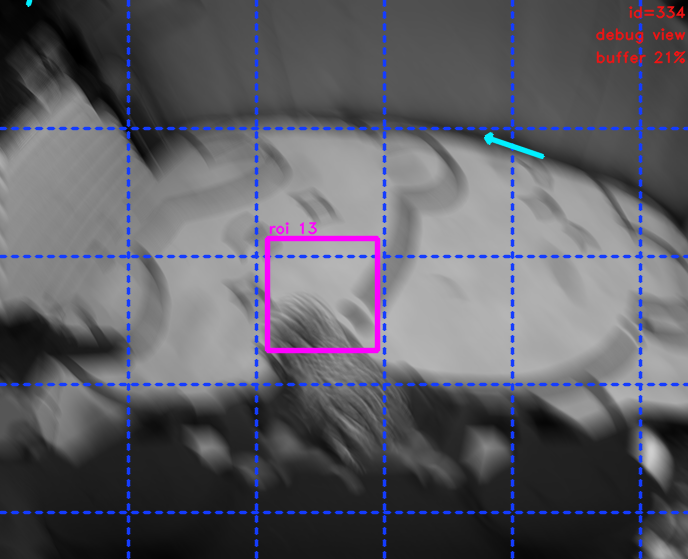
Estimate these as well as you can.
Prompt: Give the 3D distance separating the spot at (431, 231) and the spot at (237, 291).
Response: It's about 16.2 cm.

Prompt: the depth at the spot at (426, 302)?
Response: That's 21.8 cm.

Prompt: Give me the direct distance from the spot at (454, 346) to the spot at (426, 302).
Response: 3.7 cm or so.

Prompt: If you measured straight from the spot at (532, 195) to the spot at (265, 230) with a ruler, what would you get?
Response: They're about 25.3 cm apart.

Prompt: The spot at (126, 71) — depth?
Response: The camera is 28.0 cm from the spot at (126, 71).

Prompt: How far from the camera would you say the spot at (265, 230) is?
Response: It's 27.0 cm away.

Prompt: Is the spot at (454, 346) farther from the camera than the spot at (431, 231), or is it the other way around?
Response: I'd go with the spot at (431, 231).

